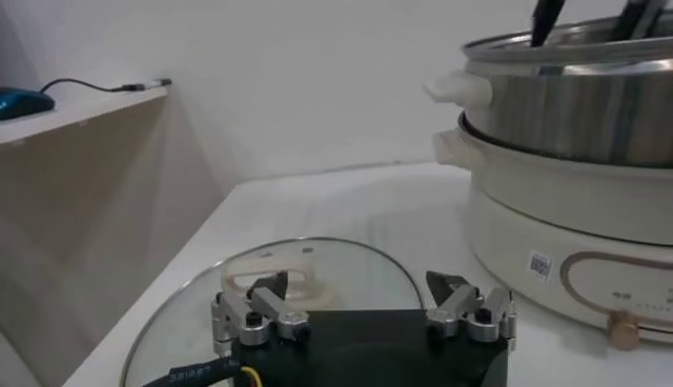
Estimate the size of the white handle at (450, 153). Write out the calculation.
Physical span: about 3.9 cm
Endpoints: (435, 157), (474, 147)
Apparent span = sqrt((474 - 435)^2 + (157 - 147)^2) = 40 px
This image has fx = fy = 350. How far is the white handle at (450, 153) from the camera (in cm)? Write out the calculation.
Depth = focal length * physical span / apparent span = 350 * 3.9 / 40 = 34.1 cm
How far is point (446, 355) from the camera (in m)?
0.142
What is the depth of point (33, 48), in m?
0.652
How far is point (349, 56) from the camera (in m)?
0.609
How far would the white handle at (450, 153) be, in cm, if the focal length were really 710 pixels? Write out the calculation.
Depth = focal length * physical span / apparent span = 710 * 3.9 / 40 = 69.2 cm
